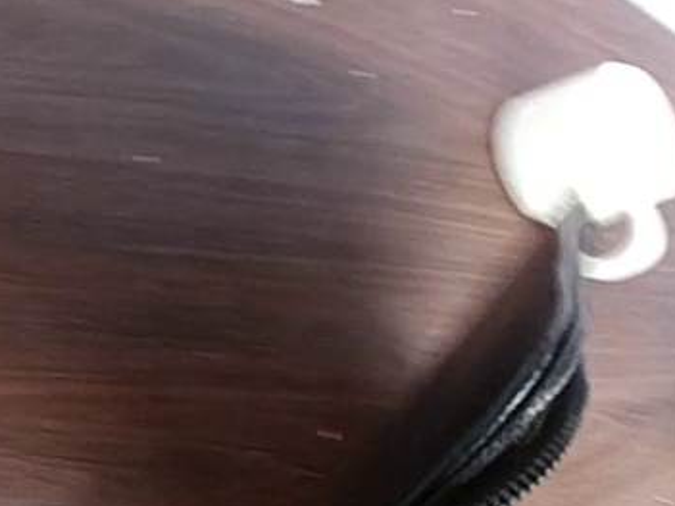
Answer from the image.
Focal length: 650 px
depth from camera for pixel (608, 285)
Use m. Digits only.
0.461
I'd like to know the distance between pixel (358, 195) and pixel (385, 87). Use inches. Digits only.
3.0
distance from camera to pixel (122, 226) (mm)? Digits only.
267
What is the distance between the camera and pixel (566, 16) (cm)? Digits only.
52.1
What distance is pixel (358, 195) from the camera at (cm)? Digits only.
34.3
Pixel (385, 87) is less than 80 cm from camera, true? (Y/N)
Y
